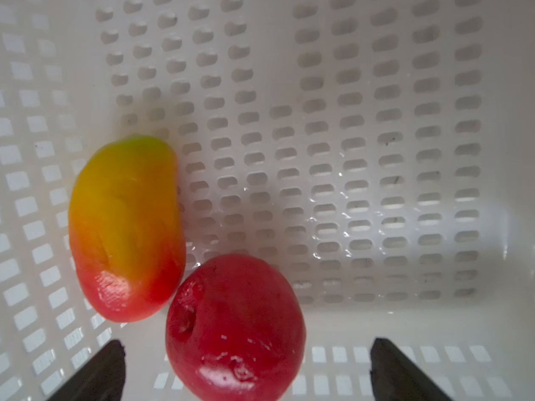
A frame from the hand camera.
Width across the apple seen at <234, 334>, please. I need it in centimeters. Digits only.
5.9
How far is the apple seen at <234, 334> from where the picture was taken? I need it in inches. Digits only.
4.3
